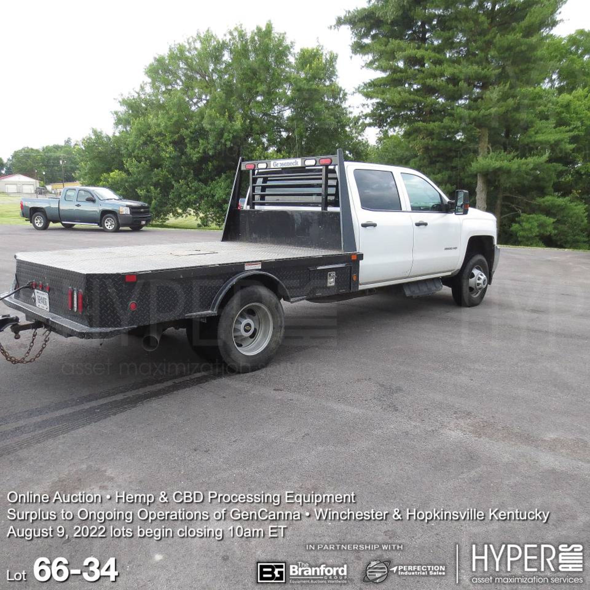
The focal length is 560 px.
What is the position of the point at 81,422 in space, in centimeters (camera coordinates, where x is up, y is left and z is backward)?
(-96, 160, -422)

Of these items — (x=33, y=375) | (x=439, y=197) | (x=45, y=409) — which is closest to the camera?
(x=45, y=409)

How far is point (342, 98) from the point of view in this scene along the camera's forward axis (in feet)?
112

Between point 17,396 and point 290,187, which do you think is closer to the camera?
point 17,396

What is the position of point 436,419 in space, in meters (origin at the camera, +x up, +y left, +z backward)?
(-0.96, -1.09, -4.33)

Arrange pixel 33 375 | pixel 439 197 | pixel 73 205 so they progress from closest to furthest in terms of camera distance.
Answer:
1. pixel 33 375
2. pixel 439 197
3. pixel 73 205

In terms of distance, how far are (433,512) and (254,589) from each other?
1.10 m

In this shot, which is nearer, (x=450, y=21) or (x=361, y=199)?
(x=361, y=199)

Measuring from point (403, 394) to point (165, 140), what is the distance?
29.4 meters

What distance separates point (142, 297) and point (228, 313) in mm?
930

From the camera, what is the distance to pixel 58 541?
2.84 m

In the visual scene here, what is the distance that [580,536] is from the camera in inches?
114

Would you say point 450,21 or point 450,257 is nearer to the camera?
point 450,257

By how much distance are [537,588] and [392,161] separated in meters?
30.3

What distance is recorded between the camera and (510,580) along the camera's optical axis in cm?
264

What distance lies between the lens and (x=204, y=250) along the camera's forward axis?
6285 mm

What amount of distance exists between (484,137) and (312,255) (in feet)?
75.3

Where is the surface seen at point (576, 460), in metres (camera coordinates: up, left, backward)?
(-1.09, -1.85, -3.69)

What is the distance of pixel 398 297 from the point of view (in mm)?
9586

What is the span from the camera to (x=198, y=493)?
323cm

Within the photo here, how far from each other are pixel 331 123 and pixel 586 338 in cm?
2763

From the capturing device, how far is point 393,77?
25.7 metres

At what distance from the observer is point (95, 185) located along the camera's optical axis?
111 feet
